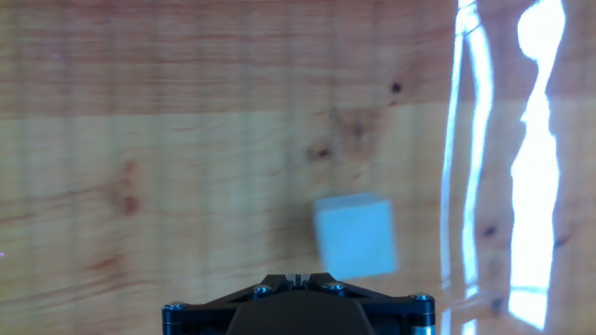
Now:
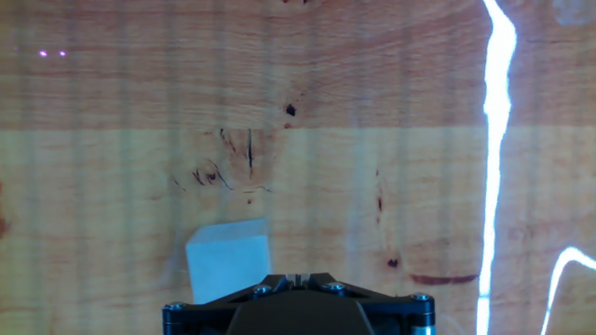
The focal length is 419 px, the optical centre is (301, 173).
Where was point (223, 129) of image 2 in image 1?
[335, 109]
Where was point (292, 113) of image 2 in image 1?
[397, 92]
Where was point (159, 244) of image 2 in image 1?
[277, 217]
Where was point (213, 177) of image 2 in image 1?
[325, 153]
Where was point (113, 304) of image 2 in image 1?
[234, 274]
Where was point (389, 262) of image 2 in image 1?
[486, 231]
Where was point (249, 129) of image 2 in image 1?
[358, 108]
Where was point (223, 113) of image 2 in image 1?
[335, 94]
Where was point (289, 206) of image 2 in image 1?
[394, 179]
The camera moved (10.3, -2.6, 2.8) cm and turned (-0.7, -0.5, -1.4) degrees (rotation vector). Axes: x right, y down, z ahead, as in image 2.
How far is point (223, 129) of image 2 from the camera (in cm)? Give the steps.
Same point in image 1: (335, 109)
Lens distortion: small
Without the rotation = (335, 109) rotated by (0.7, 0.5, 1.4) degrees = (340, 105)
Shift in x = 340 − 223 = 117 px
Pixels from centre = 340 − 301 = 39 px
Depth = (focal length × move right − pixels from centre × move ahead) / shift = (419 × 10.3 − 39 × 2.8) / 117 = (4315.7 − 109.2) / 117 = 4206.5 / 117 = 36.0 cm
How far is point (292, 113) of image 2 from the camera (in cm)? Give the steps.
Same point in image 1: (397, 92)
Lens distortion: small
Without the rotation = (397, 92) rotated by (0.7, 0.5, 1.4) degrees = (403, 89)
Shift in x = 403 − 292 = 111 px
Pixels from centre = 403 − 301 = 102 px
Depth = (focal length × move right − pixels from centre × move ahead) / shift = (419 × 10.3 − 102 × 2.8) / 111 = (4315.7 − 285.6) / 111 = 4030.1 / 111 = 36.3 cm
